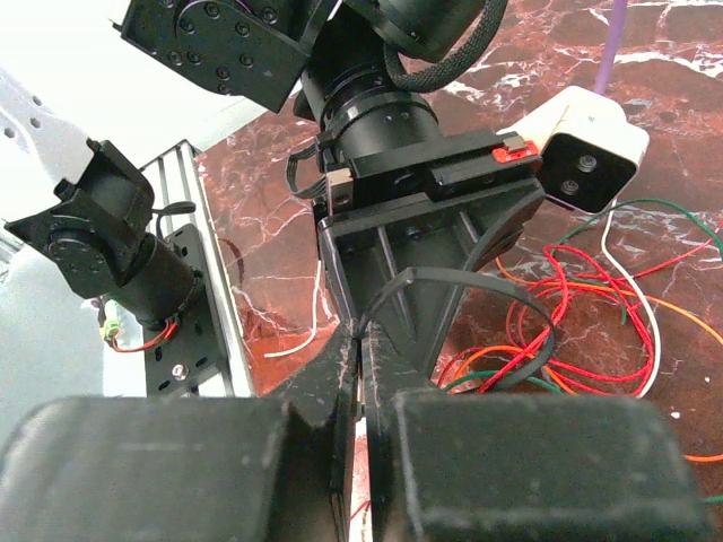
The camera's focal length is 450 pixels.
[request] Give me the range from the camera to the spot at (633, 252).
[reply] Approximately 26.9 cm
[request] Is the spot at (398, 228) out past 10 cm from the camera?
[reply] Yes
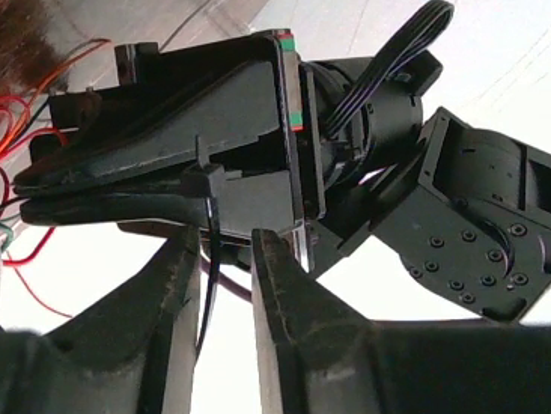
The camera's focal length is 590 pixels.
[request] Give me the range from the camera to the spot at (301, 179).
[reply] Approximately 19.4 cm
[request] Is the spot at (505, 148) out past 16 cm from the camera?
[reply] Yes
